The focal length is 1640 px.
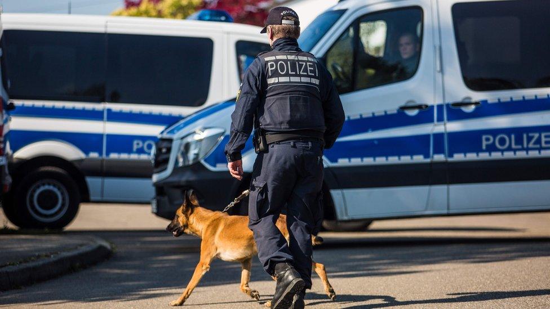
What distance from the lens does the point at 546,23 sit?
1739 cm

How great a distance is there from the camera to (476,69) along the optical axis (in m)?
17.1

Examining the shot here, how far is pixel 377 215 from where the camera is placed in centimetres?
1658

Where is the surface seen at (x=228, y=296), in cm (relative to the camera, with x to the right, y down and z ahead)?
(-33, 102, 1170)

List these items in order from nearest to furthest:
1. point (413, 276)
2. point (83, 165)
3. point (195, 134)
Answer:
1. point (413, 276)
2. point (195, 134)
3. point (83, 165)

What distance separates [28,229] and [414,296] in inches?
380

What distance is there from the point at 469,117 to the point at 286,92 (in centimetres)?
722

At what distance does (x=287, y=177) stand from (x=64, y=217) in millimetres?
11157

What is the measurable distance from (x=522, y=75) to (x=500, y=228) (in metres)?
8.61

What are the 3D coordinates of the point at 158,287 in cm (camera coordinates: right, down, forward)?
(-91, 104, 1276)

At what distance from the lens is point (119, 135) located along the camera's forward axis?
20.4 m

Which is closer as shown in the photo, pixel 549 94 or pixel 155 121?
pixel 549 94

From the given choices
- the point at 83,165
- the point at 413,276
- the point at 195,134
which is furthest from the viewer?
the point at 83,165

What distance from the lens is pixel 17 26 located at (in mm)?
20391

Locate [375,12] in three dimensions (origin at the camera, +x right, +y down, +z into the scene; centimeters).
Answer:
(104, -148, 1695)

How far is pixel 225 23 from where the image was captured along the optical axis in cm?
2127

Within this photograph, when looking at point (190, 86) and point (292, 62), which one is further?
point (190, 86)

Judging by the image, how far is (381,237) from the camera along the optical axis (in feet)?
71.5

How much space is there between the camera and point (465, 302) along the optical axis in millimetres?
10641

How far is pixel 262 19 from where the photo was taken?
48.0 metres

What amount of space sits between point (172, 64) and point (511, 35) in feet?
17.6

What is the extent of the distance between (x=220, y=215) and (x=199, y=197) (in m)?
4.71

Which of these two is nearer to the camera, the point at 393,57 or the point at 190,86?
the point at 393,57
